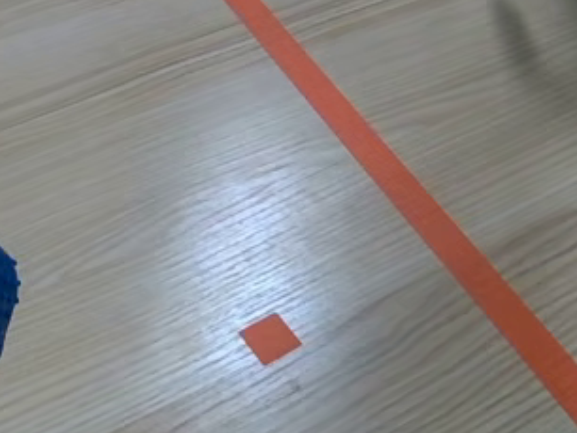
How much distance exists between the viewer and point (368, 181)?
0.36 meters

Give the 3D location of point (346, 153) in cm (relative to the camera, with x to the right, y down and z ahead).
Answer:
(2.8, -3.1, 37.0)

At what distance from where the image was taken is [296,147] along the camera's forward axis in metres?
0.37

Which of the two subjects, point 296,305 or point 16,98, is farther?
point 16,98

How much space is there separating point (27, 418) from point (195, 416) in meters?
0.07

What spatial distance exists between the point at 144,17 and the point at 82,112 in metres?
0.07

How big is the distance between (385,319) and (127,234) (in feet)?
0.40

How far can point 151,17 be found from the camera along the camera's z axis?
41.6 cm

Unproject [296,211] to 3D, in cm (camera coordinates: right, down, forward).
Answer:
(0.4, -0.2, 34.9)

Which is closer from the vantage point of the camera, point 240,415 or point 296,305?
point 240,415

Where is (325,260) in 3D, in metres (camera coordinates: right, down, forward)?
(0.016, 0.020, 0.335)

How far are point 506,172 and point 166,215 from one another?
167 millimetres

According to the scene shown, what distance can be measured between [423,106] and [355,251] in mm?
98

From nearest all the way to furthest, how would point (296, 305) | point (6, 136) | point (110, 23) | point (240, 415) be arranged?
point (240, 415), point (296, 305), point (6, 136), point (110, 23)

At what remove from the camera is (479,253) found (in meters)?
0.34

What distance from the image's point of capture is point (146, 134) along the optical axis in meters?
0.37

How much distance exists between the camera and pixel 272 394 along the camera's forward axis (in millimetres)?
299

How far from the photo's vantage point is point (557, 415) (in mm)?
302

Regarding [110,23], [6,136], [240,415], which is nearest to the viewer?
[240,415]

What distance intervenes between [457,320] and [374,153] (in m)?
0.10

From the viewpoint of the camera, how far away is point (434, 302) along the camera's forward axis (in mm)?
327

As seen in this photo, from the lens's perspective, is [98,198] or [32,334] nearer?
[32,334]

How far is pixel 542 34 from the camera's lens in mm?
426
